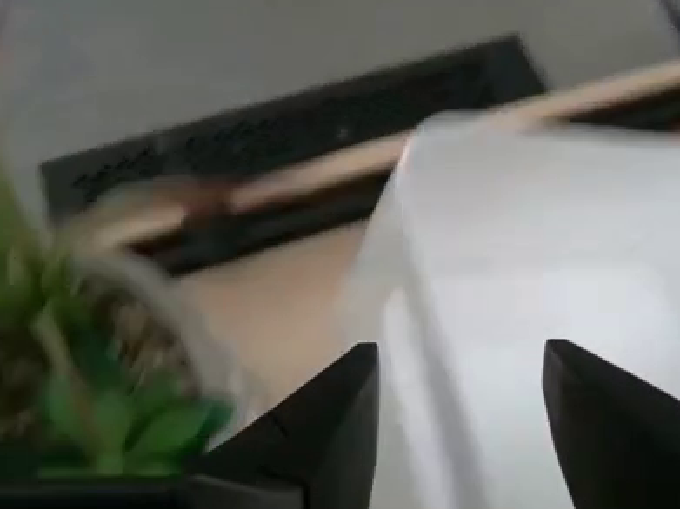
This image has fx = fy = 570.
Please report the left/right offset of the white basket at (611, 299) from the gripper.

77 millimeters right.

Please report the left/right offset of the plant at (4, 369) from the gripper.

112 millimeters left.

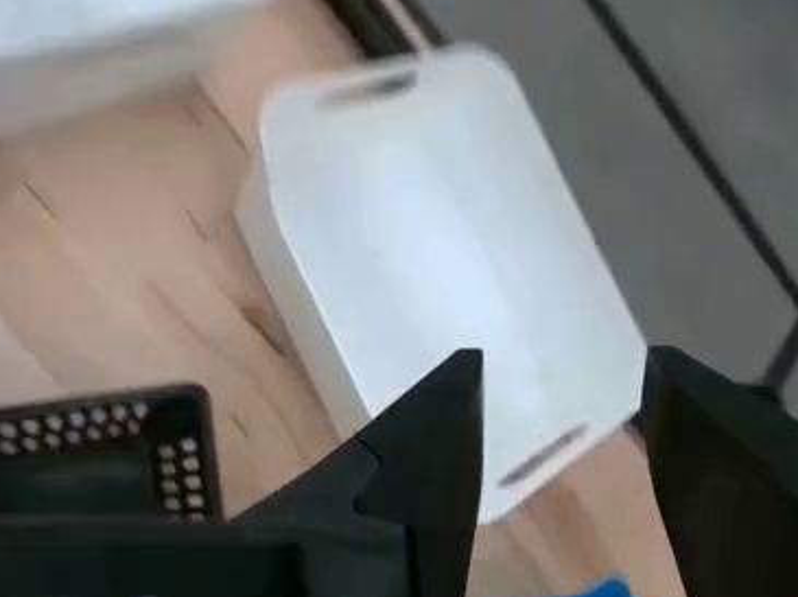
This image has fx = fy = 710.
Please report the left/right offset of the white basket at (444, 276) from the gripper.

46 millimeters left.

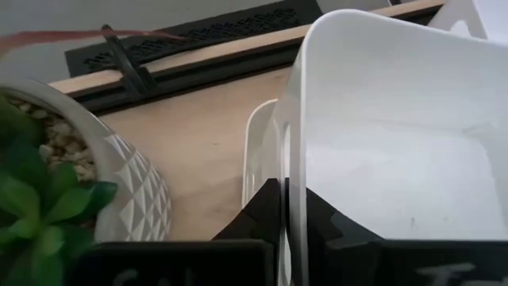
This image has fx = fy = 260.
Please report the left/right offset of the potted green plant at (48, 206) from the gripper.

88 millimeters left.

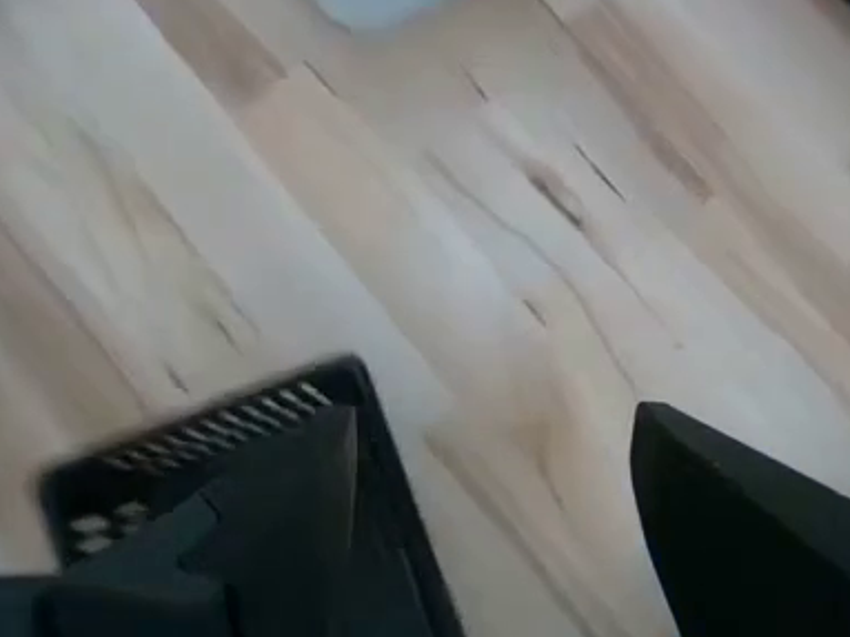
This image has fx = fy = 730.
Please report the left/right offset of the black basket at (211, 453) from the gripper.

92 millimeters left.

